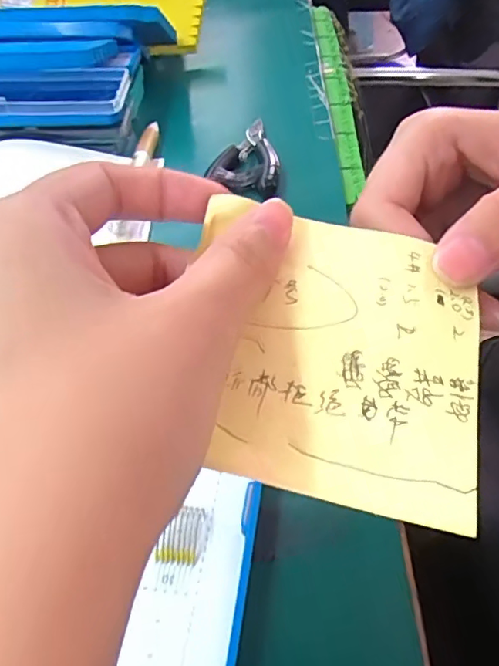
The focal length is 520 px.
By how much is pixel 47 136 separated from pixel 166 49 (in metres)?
0.178

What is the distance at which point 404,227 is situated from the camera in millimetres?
153

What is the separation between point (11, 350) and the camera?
0.297 ft

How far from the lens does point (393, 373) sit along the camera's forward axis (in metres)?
0.133

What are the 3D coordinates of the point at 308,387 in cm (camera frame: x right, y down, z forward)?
(1.5, 1.3, 13.2)

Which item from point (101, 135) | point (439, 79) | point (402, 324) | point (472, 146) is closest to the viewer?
point (402, 324)

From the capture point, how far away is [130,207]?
150mm

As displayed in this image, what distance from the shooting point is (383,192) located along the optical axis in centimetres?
15.9

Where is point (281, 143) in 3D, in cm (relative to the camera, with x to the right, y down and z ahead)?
(3.9, -22.7, 61.1)

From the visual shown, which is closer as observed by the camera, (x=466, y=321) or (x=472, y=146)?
(x=466, y=321)

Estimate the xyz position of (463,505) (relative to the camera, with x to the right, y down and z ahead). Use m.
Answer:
(0.047, 0.038, 0.116)

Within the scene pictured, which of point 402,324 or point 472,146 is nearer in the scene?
point 402,324

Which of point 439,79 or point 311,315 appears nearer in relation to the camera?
point 311,315

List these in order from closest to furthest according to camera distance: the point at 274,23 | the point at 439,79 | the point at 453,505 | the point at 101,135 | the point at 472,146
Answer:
the point at 453,505
the point at 472,146
the point at 101,135
the point at 274,23
the point at 439,79

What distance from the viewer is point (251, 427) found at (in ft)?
0.415

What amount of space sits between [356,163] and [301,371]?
0.866 feet

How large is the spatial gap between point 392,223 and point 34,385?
4.33 inches

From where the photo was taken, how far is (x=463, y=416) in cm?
12.7

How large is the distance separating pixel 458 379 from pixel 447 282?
0.029 metres

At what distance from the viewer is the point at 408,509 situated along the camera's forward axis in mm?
116

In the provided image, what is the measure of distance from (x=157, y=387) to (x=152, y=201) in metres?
0.074

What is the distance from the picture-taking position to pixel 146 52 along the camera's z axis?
0.484 meters

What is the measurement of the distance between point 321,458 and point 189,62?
0.491 metres
